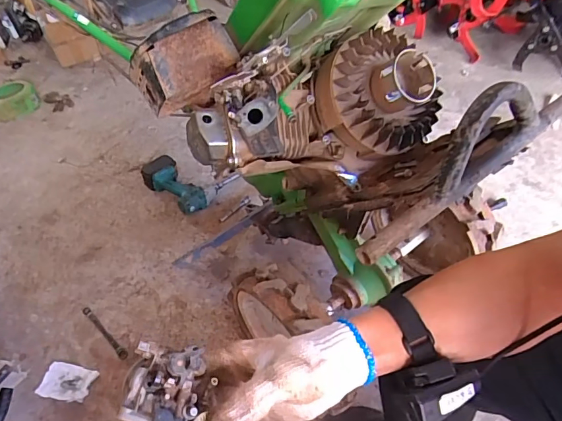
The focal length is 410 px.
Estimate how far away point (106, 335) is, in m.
1.048
